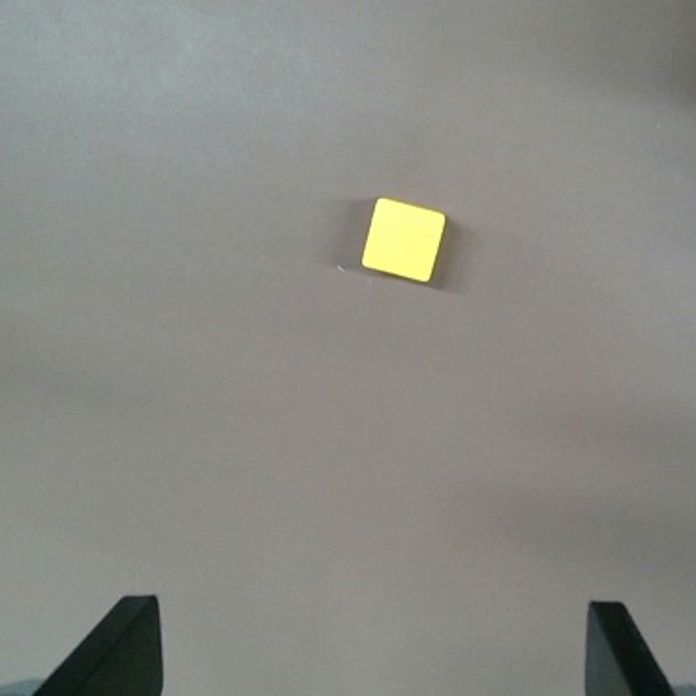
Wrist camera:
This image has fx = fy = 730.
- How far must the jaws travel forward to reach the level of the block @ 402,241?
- roughly 36.6 cm
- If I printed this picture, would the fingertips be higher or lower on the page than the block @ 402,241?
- lower
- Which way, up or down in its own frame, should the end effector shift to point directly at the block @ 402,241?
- up
